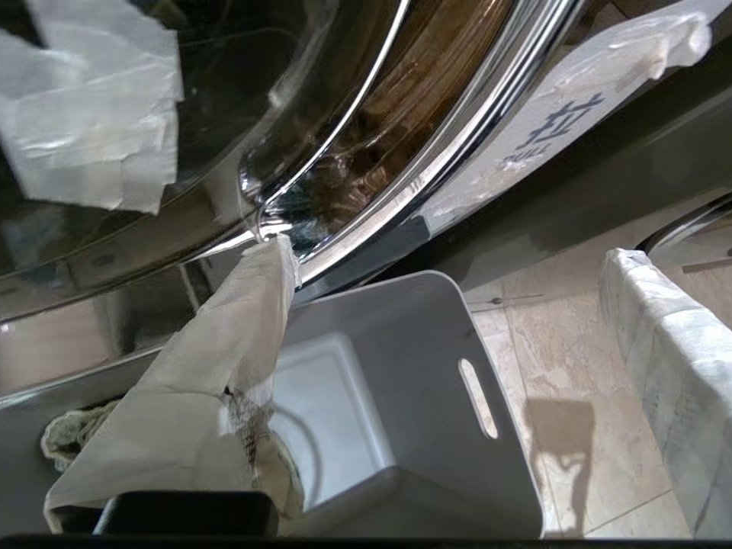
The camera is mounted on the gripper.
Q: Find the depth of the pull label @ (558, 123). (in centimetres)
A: Somewhere near 12.9 centimetres.
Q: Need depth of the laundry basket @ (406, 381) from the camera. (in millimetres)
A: Its depth is about 557 millimetres.
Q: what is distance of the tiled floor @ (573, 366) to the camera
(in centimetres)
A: Its depth is about 79.6 centimetres.
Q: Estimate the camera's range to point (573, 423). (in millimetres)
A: About 770 millimetres from the camera.
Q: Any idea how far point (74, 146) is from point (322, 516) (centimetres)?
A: I'd say 58.1 centimetres.
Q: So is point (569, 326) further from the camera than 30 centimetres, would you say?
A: Yes
